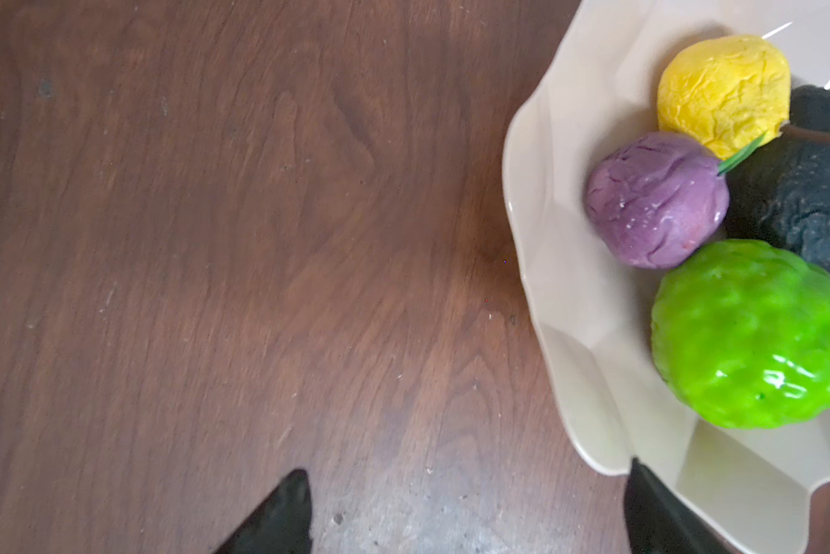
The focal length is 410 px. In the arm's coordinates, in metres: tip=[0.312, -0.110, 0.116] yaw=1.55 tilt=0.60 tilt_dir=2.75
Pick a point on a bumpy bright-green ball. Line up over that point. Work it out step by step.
Bumpy bright-green ball: at (754, 322)
Going straight down, the gripper lands at: (414, 381)
Error right in the picture ≈ 0.123 m
Error up in the picture ≈ 0.029 m
Picture right, in the arm's axes = (cos(yaw), sin(yaw)) = (cos(1.55), sin(1.55)) = (0.021, 1.000)
Picture up, in the arm's axes = (-sin(yaw), cos(yaw)) = (-1.000, 0.021)
Move = error right × picture right + error up × picture up = 0.123 × (0.021, 1.000) + 0.029 × (-1.000, 0.021) = (-0.026, 0.124) m
Target = tip + move = (0.312, -0.110) + (-0.026, 0.124) = (0.286, 0.014) m
Length of the move = √((-0.026)² + 0.124²) = 0.127 m
Already lined up (within 0.02 m)? 0.127 ≥ 0.02, so no
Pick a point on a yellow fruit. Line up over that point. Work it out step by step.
Yellow fruit: at (726, 81)
Going straight down, the gripper lands at: (414, 381)
Error right in the picture ≈ 0.131 m
Error up in the picture ≈ 0.128 m
Picture right, in the arm's axes = (cos(yaw), sin(yaw)) = (cos(1.55), sin(1.55)) = (0.021, 1.000)
Picture up, in the arm's axes = (-sin(yaw), cos(yaw)) = (-1.000, 0.021)
Move = error right × picture right + error up × picture up = 0.131 × (0.021, 1.000) + 0.128 × (-1.000, 0.021) = (-0.125, 0.134) m
Target = tip + move = (0.312, -0.110) + (-0.125, 0.134) = (0.187, 0.024) m
Length of the move = √((-0.125)² + 0.134²) = 0.183 m
Already lined up (within 0.02 m)? 0.183 ≥ 0.02, so no
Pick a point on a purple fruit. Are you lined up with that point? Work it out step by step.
Purple fruit: at (657, 190)
Going straight down, the gripper lands at: (414, 381)
Error right in the picture ≈ 0.094 m
Error up in the picture ≈ 0.080 m
Picture right, in the arm's axes = (cos(yaw), sin(yaw)) = (cos(1.55), sin(1.55)) = (0.021, 1.000)
Picture up, in the arm's axes = (-sin(yaw), cos(yaw)) = (-1.000, 0.021)
Move = error right × picture right + error up × picture up = 0.094 × (0.021, 1.000) + 0.080 × (-1.000, 0.021) = (-0.078, 0.096) m
Target = tip + move = (0.312, -0.110) + (-0.078, 0.096) = (0.234, -0.014) m
Length of the move = √((-0.078)² + 0.096²) = 0.124 m
Lined up (within 0.02 m)? 0.124 ≥ 0.02, so no
